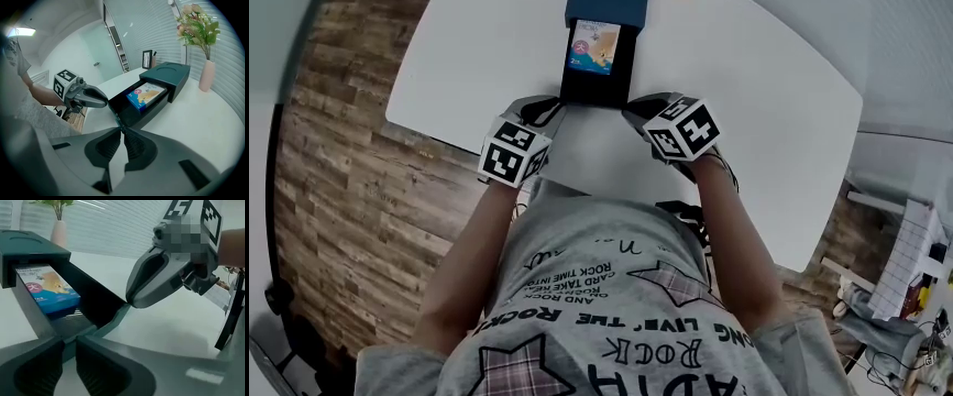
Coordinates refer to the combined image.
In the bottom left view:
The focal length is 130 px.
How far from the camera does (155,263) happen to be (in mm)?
229

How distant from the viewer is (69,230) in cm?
46.8

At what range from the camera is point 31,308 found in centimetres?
12.4

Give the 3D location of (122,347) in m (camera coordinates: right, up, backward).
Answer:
(0.001, -0.035, -0.092)

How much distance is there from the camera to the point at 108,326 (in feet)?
0.567

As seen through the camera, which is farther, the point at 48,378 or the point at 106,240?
the point at 106,240

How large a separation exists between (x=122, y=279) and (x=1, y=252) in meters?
0.365

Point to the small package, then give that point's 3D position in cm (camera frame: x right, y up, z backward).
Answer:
[48, 291], at (-10.4, 0.6, -16.0)

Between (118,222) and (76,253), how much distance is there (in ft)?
1.011

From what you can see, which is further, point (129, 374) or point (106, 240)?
point (106, 240)

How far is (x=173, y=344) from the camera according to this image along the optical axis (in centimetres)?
26.4

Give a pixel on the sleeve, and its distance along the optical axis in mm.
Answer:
(25, 244), 199 mm

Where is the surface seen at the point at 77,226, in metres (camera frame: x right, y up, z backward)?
(-0.182, 0.323, -0.485)

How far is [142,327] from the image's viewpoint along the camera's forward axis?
0.265 metres

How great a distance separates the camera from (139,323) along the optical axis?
0.272 metres

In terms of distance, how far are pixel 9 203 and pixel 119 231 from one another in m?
0.573

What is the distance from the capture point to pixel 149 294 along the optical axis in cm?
18.4

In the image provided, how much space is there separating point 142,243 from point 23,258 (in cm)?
84.4

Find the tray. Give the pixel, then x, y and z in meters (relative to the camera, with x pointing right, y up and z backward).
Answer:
[94,301], at (-0.047, -0.007, -0.217)

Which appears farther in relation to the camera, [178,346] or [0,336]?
[178,346]
